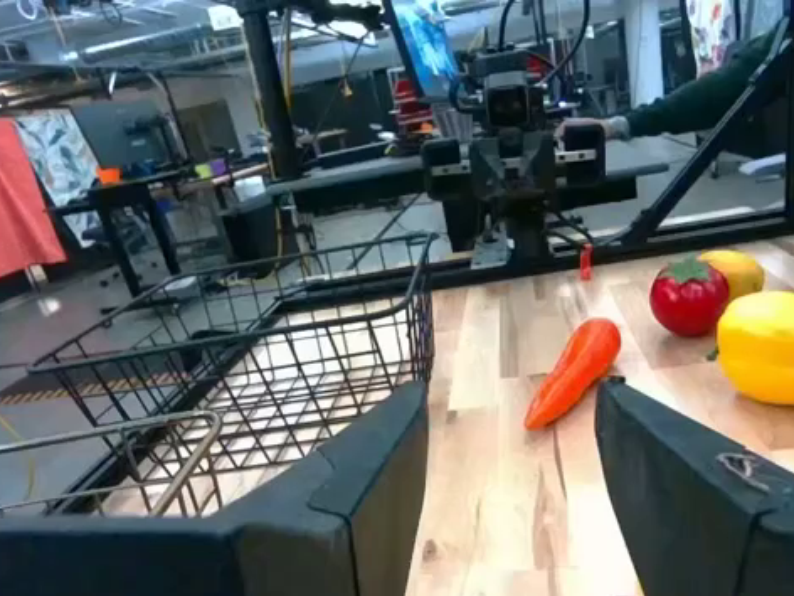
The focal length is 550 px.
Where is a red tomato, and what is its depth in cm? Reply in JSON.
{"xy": [688, 292], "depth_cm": 48.2}
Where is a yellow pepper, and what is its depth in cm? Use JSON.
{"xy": [783, 330], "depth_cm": 35.9}
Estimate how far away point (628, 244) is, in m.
0.74
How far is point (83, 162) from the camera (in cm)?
447.3
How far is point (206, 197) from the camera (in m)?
4.15
